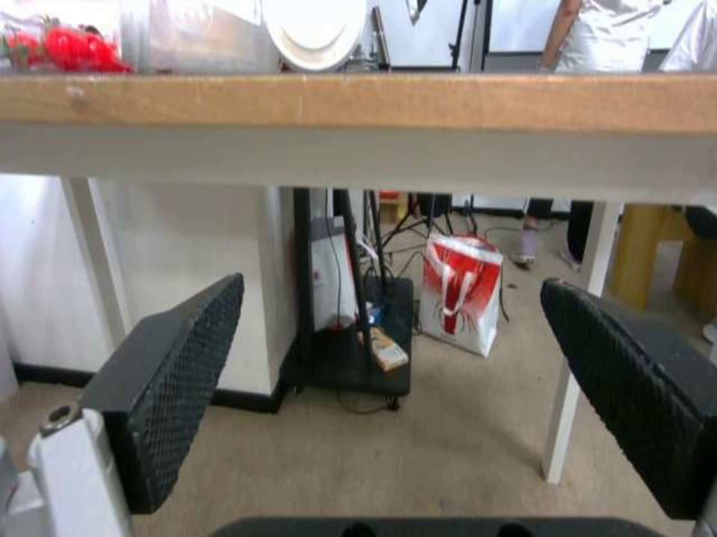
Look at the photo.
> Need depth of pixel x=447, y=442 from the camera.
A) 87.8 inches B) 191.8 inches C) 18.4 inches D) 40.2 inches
D
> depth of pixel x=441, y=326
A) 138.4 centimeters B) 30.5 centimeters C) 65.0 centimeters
A
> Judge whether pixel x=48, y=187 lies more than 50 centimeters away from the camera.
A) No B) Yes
B
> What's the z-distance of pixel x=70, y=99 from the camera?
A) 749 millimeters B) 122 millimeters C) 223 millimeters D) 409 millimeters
C
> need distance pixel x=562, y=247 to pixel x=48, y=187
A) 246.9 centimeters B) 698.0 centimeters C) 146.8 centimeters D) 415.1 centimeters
A
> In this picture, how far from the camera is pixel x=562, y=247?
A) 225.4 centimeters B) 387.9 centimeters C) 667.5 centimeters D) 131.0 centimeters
A
